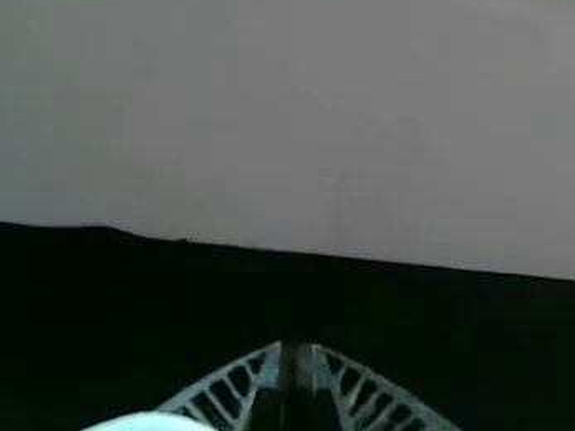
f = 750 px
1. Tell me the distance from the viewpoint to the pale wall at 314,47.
Approximately 15 in.
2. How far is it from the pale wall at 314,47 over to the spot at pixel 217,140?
Around 3 in, point to point.
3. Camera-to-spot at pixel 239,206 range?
Its depth is about 18 in.
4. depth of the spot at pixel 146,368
The camera is 16 in from the spot at pixel 146,368.
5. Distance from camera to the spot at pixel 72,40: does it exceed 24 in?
No.
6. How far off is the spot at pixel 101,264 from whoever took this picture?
18 in, roughly.
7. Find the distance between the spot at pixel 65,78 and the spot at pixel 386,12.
The distance is about 6 in.
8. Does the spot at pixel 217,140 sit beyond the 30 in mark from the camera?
No.
